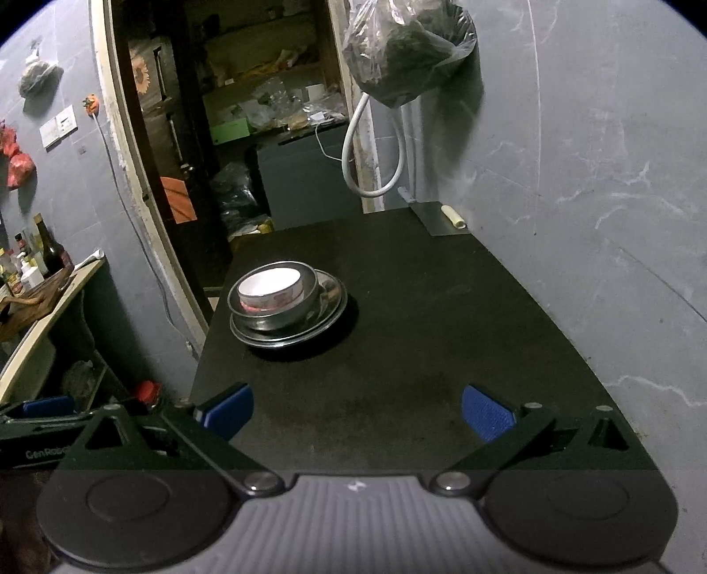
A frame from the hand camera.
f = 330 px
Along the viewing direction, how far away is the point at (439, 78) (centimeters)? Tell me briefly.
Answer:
Maybe 44.2 cm.
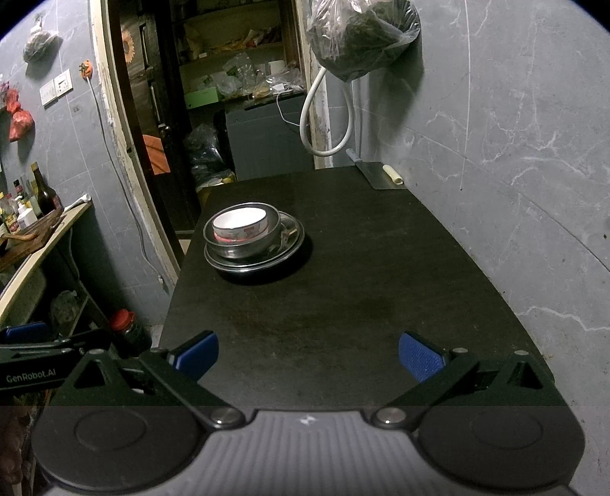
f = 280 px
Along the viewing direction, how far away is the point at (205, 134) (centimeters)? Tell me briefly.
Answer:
Maybe 175.6 cm.
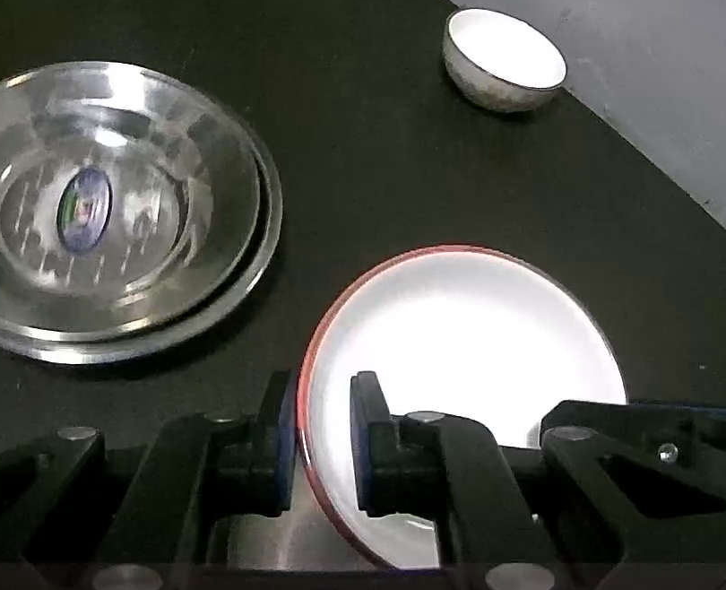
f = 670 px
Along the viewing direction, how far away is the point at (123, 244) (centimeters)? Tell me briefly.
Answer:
Maybe 28.7 cm.
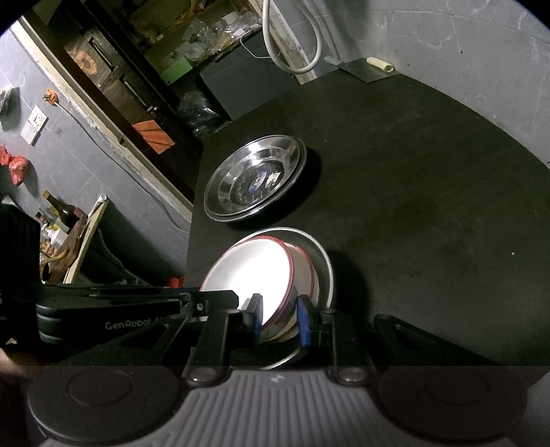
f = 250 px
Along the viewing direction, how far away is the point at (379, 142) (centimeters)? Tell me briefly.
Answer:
Maybe 30.7 cm.
